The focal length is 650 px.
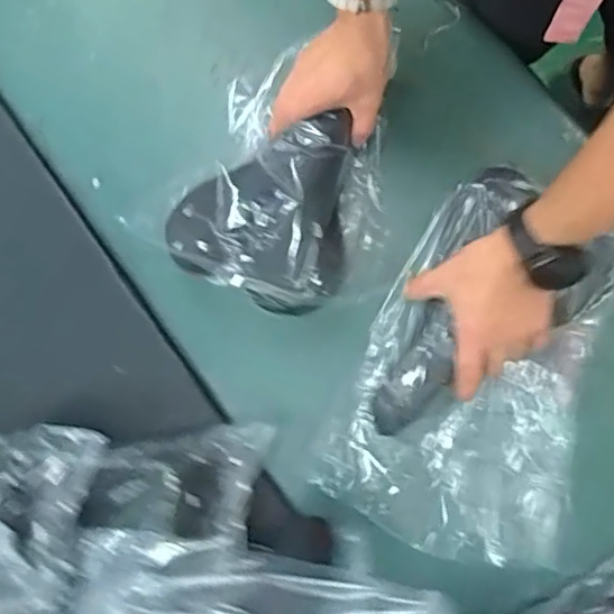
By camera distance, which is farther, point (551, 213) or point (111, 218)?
point (111, 218)

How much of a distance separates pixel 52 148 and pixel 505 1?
48.2 cm

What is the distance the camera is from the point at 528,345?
1.788 ft

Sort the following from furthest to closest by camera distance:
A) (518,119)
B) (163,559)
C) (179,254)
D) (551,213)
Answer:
(518,119)
(179,254)
(163,559)
(551,213)

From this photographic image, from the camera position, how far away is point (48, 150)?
66.6 centimetres

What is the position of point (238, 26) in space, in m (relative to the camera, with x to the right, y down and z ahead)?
(-0.073, -0.299, 0.663)

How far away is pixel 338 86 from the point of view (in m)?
0.551

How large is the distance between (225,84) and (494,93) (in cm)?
28.2

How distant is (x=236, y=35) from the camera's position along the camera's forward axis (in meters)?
0.664

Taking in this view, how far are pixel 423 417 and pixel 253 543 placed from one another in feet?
0.582

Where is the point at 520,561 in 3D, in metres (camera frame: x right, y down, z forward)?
(0.191, 0.223, 0.593)

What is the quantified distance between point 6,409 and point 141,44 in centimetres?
39.8

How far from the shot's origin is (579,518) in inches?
23.32

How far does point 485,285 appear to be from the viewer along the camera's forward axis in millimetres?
502

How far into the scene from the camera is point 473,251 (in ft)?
1.675

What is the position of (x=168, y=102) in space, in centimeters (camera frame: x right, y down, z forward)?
(-14.4, -21.6, 67.0)

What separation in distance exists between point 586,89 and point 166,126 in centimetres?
94.4

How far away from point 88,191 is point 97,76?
0.407ft

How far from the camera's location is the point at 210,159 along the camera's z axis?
2.141 ft

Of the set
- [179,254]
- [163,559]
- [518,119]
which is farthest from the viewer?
[518,119]

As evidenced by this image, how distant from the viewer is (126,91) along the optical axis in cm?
67.2

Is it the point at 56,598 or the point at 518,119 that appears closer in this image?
the point at 56,598

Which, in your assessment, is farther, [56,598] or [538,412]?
[538,412]
